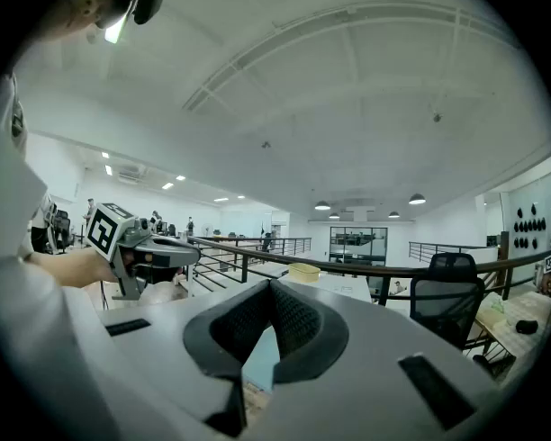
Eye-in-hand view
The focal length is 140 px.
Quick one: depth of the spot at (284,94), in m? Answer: 1.862
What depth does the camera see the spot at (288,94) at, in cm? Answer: 184.3
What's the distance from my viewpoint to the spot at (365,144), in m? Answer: 2.639
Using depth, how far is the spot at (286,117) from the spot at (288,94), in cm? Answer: 50.4
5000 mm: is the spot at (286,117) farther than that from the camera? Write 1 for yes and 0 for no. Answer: 0
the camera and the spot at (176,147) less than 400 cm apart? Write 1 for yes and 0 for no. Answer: 1
